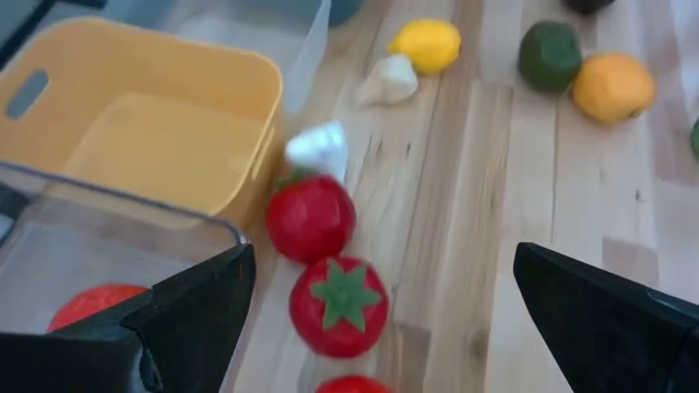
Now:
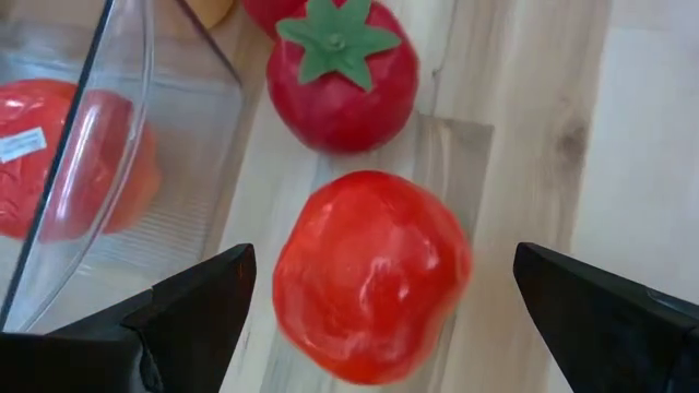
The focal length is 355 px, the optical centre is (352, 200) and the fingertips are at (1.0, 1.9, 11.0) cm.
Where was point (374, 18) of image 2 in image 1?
[367, 281]
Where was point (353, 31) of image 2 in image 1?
[354, 290]
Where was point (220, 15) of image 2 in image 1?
[244, 225]
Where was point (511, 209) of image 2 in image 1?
out of view
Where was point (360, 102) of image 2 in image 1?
[356, 337]
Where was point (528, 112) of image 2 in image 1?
[452, 324]
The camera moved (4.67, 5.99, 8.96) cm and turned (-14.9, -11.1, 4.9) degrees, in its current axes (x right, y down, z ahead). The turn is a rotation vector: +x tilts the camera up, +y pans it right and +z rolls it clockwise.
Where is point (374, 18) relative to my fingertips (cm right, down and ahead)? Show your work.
In image 1: (367, 281)
Lens distortion: small
With the camera's turn undone = (367, 281) rotated by (14.9, 11.1, -4.9) degrees = (439, 184)
Parallax in y = 184 - 18 = 166 px
Pixels from centre = 184 - 200 = -16 px
Depth = (focal length * move down - pixels from centre * move ahead) / parallax = (355 * 5.99 - (-16) * 8.96) / 166 = (2126.45 - (-143.36)) / 166 = 2269.81 / 166 = 13.7 cm
Right of the camera = (x - centre x) * depth / focal length = (374 - 352) * 13.7 / 355 = 0.8 cm
Down from the camera = (y - centre y) * depth / focal length = (18 - 200) * 13.7 / 355 = -7.0 cm
Offset = (right, down, depth) - fingertips = (0.8, -7.0, 13.7) - (1.0, 1.9, 11.0) = (-0.2, -8.9, 2.7) cm
Between the fingers? no
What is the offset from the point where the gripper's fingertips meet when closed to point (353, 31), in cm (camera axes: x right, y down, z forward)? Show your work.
In image 1: (354, 290)
Lens distortion: small
With the camera's turn undone = (354, 290) rotated by (14.9, 11.1, -4.9) degrees = (427, 193)
Parallax in y = 193 - 31 = 162 px
Pixels from centre = 193 - 200 = -7 px
Depth = (focal length * move down - pixels from centre * move ahead) / parallax = (355 * 5.99 - (-7) * 8.96) / 162 = (2126.45 - (-62.72)) / 162 = 2189.17 / 162 = 13.5 cm
Right of the camera = (x - centre x) * depth / focal length = (353 - 352) * 13.5 / 355 = 0.0 cm
Down from the camera = (y - centre y) * depth / focal length = (31 - 200) * 13.5 / 355 = -6.4 cm
Offset = (right, down, depth) - fingertips = (0.0, -6.4, 13.5) - (1.0, 1.9, 11.0) = (-1.0, -8.3, 2.5) cm
Between the fingers? no
